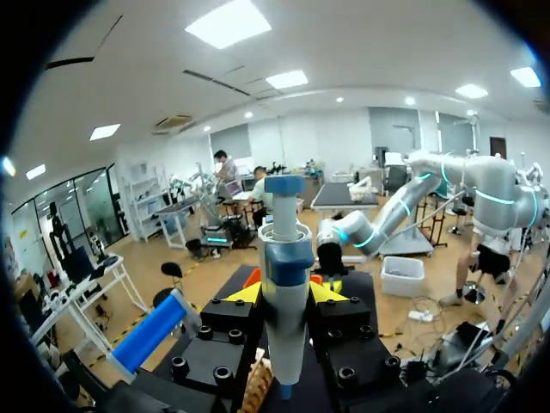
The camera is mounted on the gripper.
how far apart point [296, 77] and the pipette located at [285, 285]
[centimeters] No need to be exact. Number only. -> 318
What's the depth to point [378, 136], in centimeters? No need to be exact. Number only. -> 442
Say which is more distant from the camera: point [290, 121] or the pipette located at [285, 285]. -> point [290, 121]
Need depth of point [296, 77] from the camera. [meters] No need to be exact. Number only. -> 2.31
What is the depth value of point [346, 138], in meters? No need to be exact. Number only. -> 4.68
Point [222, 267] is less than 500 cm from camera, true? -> yes
